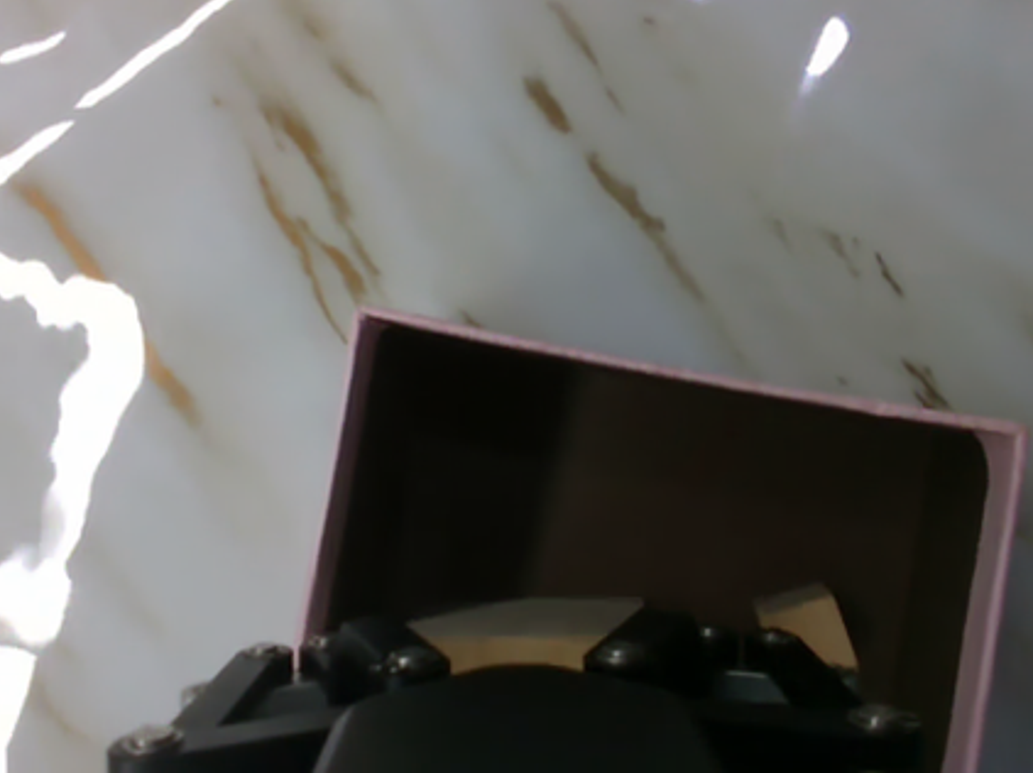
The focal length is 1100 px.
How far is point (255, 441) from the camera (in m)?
0.317
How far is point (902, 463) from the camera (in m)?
0.296
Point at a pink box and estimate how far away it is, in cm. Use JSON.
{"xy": [559, 470], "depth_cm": 30.5}
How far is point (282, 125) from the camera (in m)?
0.323
